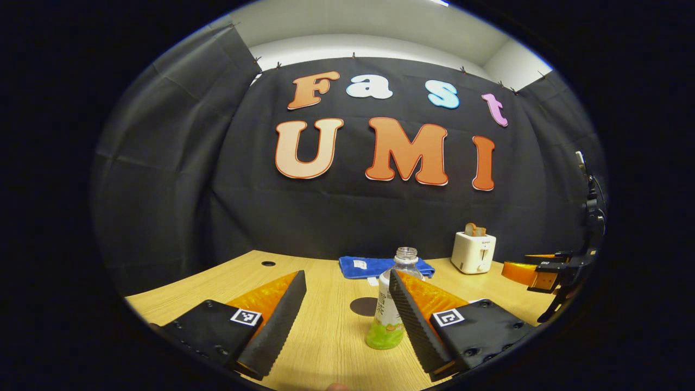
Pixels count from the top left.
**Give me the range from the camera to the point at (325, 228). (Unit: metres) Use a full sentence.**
From where the picture was taken, the point at (325, 228) is about 0.654 metres away.

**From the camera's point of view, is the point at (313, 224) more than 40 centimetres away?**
yes

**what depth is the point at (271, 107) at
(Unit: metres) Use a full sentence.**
The range from the camera to the point at (271, 107) is 0.685 metres.

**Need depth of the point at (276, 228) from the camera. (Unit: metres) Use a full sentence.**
Along the camera's viewing axis, the point at (276, 228) is 0.652 metres out.

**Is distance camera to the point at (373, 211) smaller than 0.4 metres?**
no

